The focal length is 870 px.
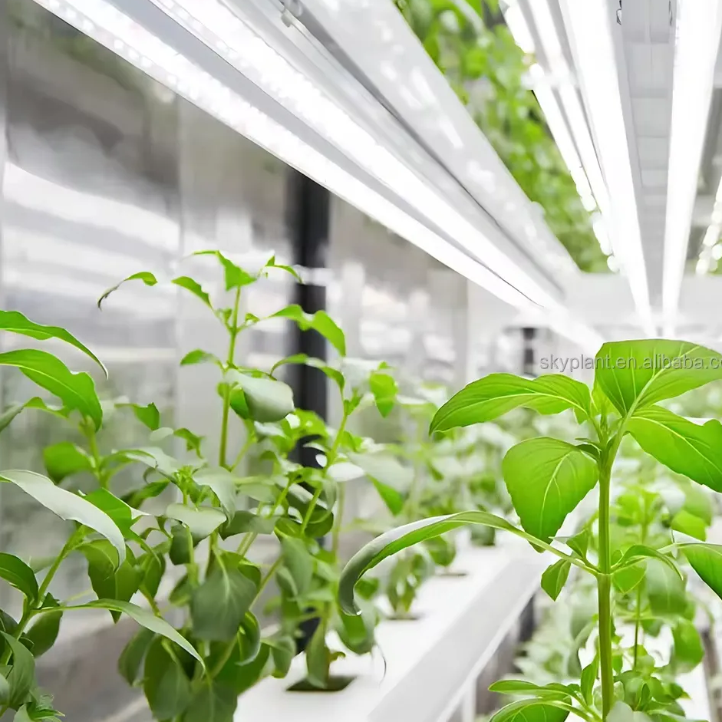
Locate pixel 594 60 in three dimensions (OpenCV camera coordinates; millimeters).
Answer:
(233, -300, 873)

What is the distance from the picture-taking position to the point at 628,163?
3.80ft

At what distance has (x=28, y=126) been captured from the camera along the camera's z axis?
106 cm

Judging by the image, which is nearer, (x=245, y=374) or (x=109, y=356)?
(x=245, y=374)

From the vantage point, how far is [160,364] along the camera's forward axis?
1.43m

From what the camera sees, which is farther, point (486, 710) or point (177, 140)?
point (486, 710)

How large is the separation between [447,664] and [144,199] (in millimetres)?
1074

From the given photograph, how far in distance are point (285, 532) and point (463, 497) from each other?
135cm

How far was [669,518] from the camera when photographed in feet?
4.45

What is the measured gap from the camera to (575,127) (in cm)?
132

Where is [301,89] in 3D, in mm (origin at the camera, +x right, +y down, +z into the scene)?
(-58, -268, 854)

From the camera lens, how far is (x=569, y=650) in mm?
1727

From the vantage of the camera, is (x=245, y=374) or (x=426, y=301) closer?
(x=245, y=374)

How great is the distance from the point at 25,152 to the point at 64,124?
0.10 meters

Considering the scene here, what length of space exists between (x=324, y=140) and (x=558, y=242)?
113 cm

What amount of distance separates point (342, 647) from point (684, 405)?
0.97m

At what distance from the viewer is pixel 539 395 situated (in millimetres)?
774

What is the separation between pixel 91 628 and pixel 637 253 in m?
1.18

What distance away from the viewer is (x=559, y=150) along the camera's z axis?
1.59 metres

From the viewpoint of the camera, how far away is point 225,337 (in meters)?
1.64

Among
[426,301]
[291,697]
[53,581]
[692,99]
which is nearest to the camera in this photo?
[692,99]

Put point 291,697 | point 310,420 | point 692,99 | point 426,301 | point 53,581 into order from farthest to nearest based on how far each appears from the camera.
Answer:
point 426,301, point 291,697, point 310,420, point 53,581, point 692,99

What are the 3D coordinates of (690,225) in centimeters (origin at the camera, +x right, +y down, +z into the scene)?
(58, -24, 155)
